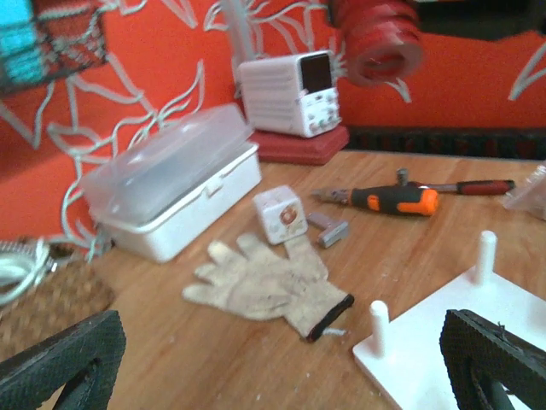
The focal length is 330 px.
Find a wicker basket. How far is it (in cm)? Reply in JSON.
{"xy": [71, 294], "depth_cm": 37.7}
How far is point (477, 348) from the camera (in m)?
0.08
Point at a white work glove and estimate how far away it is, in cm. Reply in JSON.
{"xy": [260, 285], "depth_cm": 39.3}
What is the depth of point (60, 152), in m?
0.52
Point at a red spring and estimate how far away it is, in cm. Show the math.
Location: (380, 32)
Endpoints: (345, 43), (419, 34)
Apparent size = √((419 - 345)² + (43 - 34)²) = 75 px
Physical size ≈ 2.5 cm
Distance = focal length · physical size / apparent size = 330 · 2.5 / 75 = 11.0 cm
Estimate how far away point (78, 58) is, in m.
0.45
